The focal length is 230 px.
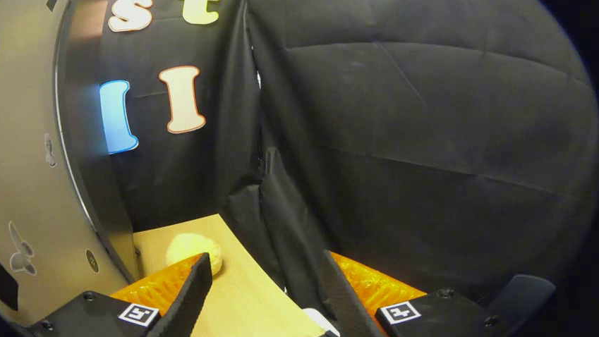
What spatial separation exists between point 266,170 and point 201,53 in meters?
0.608

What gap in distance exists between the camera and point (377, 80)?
21.19 inches

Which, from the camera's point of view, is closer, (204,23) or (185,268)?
(185,268)

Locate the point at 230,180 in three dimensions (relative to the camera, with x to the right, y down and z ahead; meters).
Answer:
(-0.292, 0.061, 0.924)

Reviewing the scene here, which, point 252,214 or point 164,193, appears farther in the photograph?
point 252,214

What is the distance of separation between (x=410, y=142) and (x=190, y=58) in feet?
2.674

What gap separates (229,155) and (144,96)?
1.437 ft

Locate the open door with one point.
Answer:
[17, 171]

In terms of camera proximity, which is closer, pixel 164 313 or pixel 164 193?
pixel 164 313

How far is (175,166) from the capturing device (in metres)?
0.763

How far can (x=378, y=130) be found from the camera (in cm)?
57.8

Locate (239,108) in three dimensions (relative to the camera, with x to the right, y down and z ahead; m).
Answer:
(-0.238, -0.275, 0.861)

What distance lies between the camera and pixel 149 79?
60.2 cm

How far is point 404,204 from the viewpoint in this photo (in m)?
0.579

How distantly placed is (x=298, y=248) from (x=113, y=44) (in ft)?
3.876

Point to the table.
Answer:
(236, 319)

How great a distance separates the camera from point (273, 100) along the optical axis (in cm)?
79.7

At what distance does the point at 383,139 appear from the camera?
57.5 cm

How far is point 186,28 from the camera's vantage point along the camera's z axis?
24.90 inches
